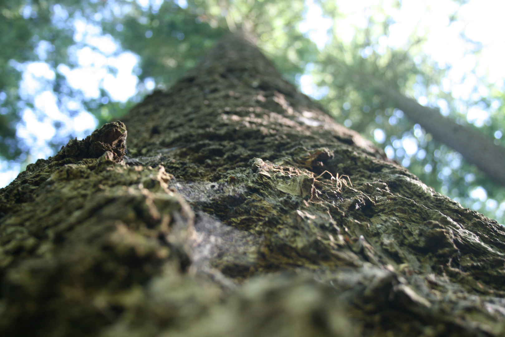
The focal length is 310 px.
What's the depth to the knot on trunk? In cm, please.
33.5
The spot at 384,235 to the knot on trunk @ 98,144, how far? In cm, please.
30.5
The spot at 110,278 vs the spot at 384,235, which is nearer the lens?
spot at 110,278
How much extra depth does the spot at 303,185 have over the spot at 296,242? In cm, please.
5.2
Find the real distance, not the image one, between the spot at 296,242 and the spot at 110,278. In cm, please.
14.4
